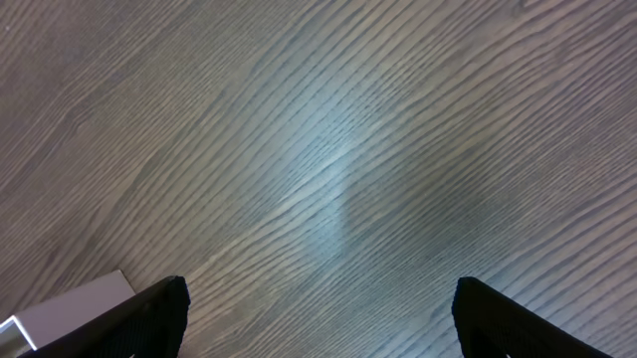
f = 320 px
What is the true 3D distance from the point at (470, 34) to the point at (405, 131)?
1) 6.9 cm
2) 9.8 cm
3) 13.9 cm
2
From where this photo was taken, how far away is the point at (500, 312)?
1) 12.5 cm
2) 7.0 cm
2
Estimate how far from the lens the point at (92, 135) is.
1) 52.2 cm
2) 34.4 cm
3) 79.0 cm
2
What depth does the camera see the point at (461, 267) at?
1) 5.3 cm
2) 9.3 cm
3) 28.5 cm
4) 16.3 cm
3
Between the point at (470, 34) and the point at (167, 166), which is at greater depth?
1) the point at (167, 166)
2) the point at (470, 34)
1
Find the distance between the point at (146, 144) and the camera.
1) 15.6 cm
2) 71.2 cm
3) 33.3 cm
3
